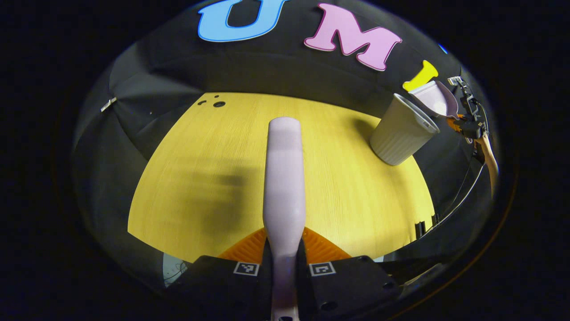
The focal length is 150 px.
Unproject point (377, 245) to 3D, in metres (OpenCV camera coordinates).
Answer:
(0.239, 0.241, 0.247)

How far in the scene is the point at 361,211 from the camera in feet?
1.018

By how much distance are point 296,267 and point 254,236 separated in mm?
50

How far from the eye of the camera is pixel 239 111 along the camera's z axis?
1.626 ft

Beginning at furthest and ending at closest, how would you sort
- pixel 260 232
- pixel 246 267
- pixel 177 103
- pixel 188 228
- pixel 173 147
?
pixel 177 103 > pixel 173 147 > pixel 188 228 > pixel 260 232 > pixel 246 267

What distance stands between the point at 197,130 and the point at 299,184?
44.3 cm

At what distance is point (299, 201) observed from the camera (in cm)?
10.8

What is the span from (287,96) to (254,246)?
2.176ft

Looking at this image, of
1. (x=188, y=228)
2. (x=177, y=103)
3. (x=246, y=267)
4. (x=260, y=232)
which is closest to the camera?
(x=246, y=267)

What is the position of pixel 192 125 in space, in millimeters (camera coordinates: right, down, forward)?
(-328, -151, 416)

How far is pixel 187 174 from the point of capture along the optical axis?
11.98 inches

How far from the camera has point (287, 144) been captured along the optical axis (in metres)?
0.130

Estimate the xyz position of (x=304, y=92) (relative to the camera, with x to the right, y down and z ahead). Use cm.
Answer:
(9.0, -36.2, 57.1)

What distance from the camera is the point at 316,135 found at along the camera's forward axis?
46.7cm

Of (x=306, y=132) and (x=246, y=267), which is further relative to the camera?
(x=306, y=132)

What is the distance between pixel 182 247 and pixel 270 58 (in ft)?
2.337

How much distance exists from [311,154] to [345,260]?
0.359m

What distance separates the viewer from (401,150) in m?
0.357

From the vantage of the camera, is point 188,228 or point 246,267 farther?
point 188,228

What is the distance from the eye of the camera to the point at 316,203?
0.315 meters

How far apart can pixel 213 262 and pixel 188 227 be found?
24.8cm

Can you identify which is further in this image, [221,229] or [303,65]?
[303,65]

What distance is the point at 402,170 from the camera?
41.7cm
